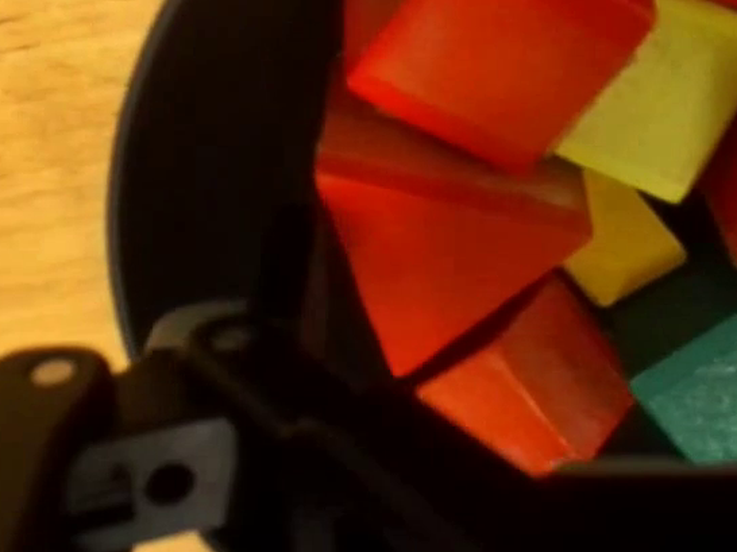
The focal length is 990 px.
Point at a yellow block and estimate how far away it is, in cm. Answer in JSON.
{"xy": [648, 131], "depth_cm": 16.0}
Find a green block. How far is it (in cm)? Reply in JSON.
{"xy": [732, 390], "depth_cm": 17.8}
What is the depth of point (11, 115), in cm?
21.9
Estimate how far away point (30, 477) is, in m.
0.09
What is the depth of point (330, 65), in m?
0.18
